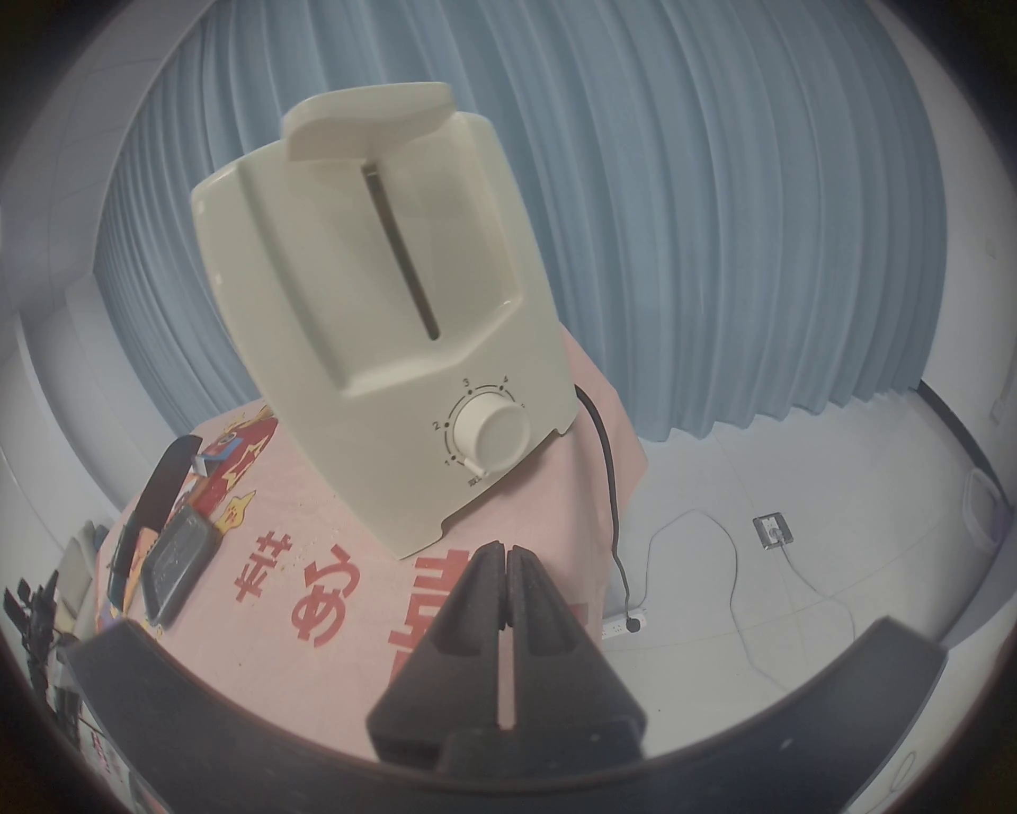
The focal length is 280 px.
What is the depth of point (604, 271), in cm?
70.8
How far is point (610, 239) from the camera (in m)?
0.667
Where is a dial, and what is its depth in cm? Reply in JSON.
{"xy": [492, 425], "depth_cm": 9.8}
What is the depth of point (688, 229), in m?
0.592
